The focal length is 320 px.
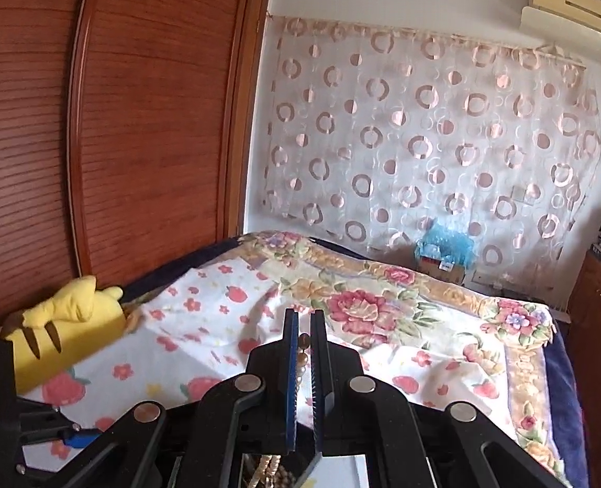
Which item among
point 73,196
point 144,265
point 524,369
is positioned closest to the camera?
point 73,196

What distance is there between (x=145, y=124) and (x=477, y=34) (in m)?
1.910

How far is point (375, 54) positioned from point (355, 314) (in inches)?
63.69

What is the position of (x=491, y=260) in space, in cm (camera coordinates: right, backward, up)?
(121.6, -180.2, -10.8)

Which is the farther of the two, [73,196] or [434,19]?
[434,19]

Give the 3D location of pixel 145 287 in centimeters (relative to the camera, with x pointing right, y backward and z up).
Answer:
(-52.2, -99.5, -14.8)

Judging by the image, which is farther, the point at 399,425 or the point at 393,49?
the point at 393,49

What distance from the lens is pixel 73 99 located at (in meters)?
0.643

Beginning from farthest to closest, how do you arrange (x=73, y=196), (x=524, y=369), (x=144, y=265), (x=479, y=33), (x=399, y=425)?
1. (x=479, y=33)
2. (x=144, y=265)
3. (x=524, y=369)
4. (x=73, y=196)
5. (x=399, y=425)

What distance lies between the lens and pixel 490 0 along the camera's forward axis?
1326 mm

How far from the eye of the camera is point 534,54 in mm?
1297

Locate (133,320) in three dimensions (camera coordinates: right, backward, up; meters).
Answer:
(-0.396, -0.679, -0.181)

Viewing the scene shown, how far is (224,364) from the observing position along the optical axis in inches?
29.90

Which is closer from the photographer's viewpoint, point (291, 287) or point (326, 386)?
point (326, 386)

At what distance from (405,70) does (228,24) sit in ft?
3.816

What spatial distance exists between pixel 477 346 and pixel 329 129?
1.620 metres

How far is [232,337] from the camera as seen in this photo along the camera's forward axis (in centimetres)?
89.7

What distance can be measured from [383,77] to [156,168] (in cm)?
150.3

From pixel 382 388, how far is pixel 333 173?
2.134 metres

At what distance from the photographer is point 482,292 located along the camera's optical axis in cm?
179.4

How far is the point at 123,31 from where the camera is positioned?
27.30 inches

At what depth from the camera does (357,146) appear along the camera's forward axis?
2008 millimetres

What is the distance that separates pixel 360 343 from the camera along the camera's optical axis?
0.960 metres
